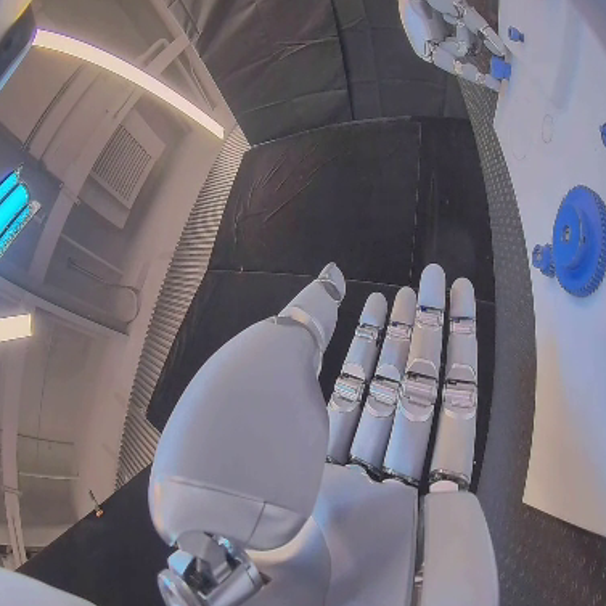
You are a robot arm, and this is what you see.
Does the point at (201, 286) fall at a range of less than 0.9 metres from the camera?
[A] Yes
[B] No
B
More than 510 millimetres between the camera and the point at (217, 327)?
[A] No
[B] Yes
B
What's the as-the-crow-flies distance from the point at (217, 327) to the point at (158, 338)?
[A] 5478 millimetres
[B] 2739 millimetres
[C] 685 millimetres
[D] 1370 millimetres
C
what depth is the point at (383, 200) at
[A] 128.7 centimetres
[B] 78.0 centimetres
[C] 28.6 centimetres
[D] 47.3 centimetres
B
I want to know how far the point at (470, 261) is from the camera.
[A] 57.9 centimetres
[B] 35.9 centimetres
A
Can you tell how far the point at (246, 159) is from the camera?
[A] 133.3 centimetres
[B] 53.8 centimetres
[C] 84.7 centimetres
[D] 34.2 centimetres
A
